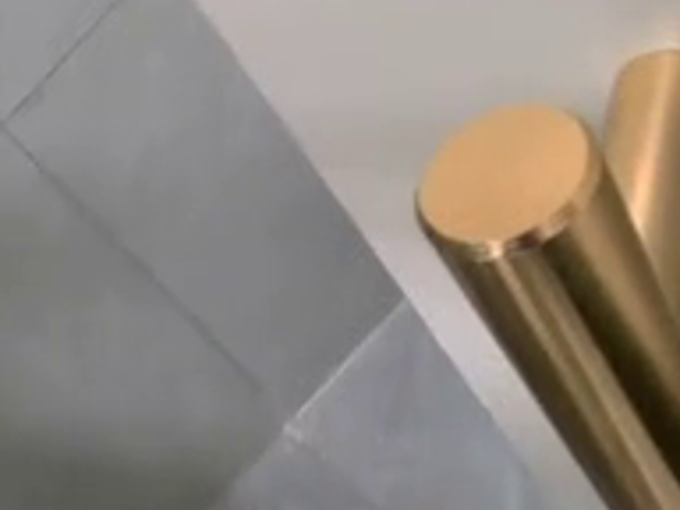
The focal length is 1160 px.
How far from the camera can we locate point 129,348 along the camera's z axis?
2.661ft

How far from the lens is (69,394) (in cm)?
80.6

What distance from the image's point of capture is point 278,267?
2.762 ft

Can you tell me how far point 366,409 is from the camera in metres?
0.914

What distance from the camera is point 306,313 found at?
0.879 m

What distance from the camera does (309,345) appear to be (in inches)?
35.24
